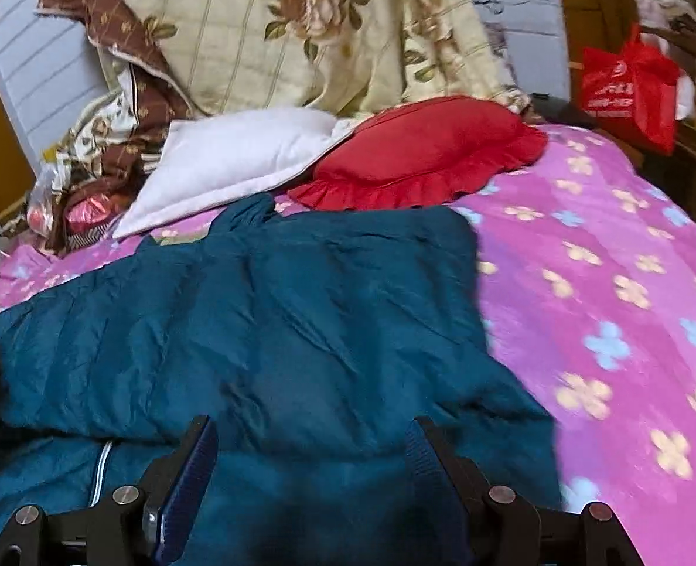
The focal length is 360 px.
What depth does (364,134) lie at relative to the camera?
479 millimetres

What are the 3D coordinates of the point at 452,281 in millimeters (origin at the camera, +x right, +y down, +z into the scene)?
(67, -2, 225)

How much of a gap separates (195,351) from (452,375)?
151 mm

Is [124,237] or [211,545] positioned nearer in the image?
[211,545]

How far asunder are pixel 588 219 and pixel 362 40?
25.38 inches

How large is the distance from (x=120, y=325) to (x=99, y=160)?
715 mm

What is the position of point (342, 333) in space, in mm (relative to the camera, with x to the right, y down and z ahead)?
(-3, 29, 207)

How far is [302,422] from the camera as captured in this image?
180 millimetres

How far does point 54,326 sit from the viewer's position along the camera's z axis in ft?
0.770

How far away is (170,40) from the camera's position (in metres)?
0.626

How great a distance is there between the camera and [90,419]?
188mm

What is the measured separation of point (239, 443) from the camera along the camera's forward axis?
0.183m

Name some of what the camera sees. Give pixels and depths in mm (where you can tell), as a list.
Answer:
- red bag (630, 85)
- jacket (273, 325): 216 mm

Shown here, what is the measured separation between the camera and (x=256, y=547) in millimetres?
137

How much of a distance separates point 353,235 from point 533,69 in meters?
1.024

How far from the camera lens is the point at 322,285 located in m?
0.231

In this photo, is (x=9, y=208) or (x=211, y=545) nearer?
(x=211, y=545)

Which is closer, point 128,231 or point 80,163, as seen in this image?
point 128,231
